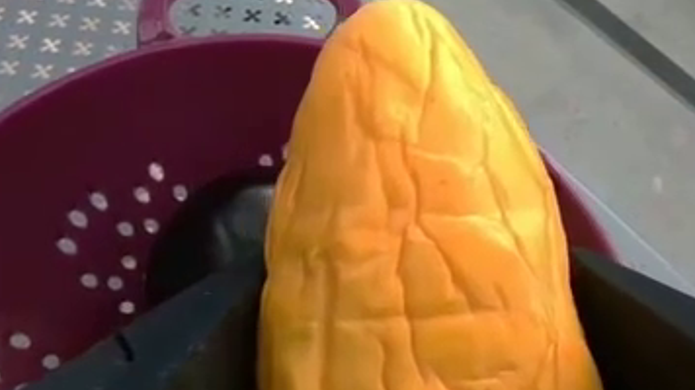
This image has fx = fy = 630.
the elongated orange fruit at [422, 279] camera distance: 7.9 centimetres.
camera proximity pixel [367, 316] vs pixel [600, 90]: Pixel [367, 316].
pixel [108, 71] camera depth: 14.1 centimetres.
